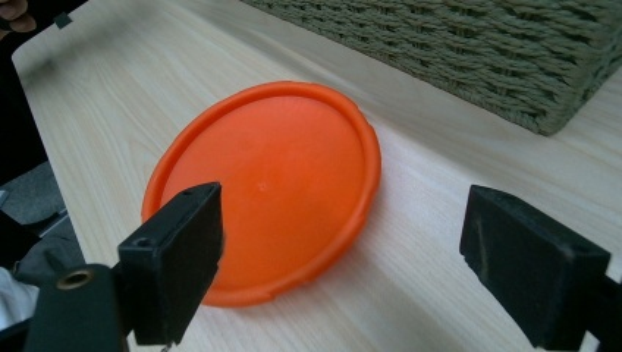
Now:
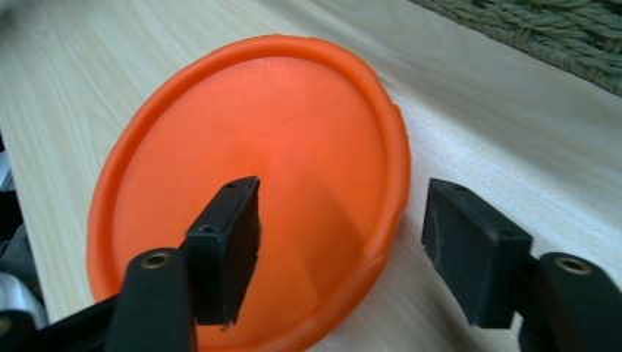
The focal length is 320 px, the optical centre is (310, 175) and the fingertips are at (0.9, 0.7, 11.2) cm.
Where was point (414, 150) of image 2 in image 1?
[384, 157]
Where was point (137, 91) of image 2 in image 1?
[172, 123]
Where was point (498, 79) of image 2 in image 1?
[439, 112]
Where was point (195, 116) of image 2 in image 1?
[221, 140]
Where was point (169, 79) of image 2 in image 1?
[200, 114]
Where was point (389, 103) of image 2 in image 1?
[367, 124]
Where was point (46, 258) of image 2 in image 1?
[92, 248]
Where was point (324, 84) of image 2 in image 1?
[321, 115]
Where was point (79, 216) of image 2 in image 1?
[123, 216]
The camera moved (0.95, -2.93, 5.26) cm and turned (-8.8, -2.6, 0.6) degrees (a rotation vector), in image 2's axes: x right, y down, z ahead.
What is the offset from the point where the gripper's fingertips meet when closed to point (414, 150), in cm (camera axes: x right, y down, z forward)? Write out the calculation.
In image 1: (384, 157)
Lens distortion: small
Corrected for the turn = (384, 157) rotated by (8.8, 2.6, -0.6) degrees = (401, 105)
Disparity in y = 105 − 150 = -45 px
Pixels from centre = 105 − 175 = -70 px
Depth = (focal length × move down − pixels from centre × move ahead) ÷ disparity = (320 × (-2.93) − (-70) × 5.26) ÷ (-45) = (-937.6 − (-368.2)) ÷ (-45) = -569.4 ÷ (-45) = 12.7 cm
Right of the camera = (x − centre x) × depth ÷ focal length = (414 − 310) × 12.7 ÷ 320 = 4.1 cm
Down from the camera = (y − centre y) × depth ÷ focal length = (150 − 175) × 12.7 ÷ 320 = -1.0 cm
Offset = (right, down, depth) − fingertips = (4.1, -1.0, 12.7) − (0.9, 0.7, 11.2) = (3.2, -1.7, 1.5) cm
Between the fingers? no
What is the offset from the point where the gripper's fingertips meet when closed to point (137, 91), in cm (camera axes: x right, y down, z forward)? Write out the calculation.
In image 1: (172, 123)
Lens distortion: small
Corrected for the turn = (172, 123) rotated by (8.8, 2.6, -0.6) degrees = (183, 74)
Disparity in x = 183 − 137 = 46 px
Pixels from centre = 183 − 310 = -127 px
Depth = (focal length × move right − pixels from centre × move ahead) ÷ disparity = (320 × 0.95 − (-127) × 5.26) ÷ 46 = (304 − (-668.02)) ÷ 46 = 972.02 ÷ 46 = 21.1 cm
Right of the camera = (x − centre x) × depth ÷ focal length = (137 − 310) × 21.1 ÷ 320 = -11.4 cm
Down from the camera = (y − centre y) × depth ÷ focal length = (91 − 175) × 21.1 ÷ 320 = -5.5 cm
Offset = (right, down, depth) − fingertips = (-11.4, -5.5, 21.1) − (0.9, 0.7, 11.2) = (-12.3, -6.2, 9.9) cm
Between the fingers? no
